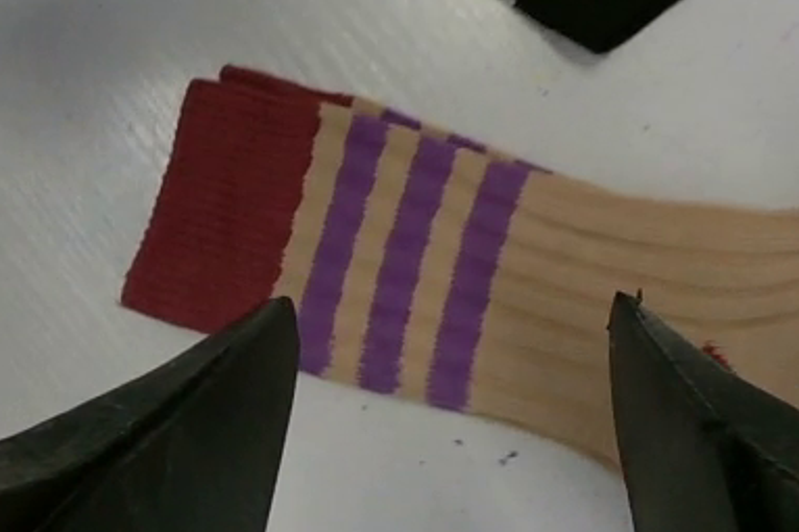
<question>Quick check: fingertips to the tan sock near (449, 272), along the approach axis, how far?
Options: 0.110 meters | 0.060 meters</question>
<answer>0.060 meters</answer>
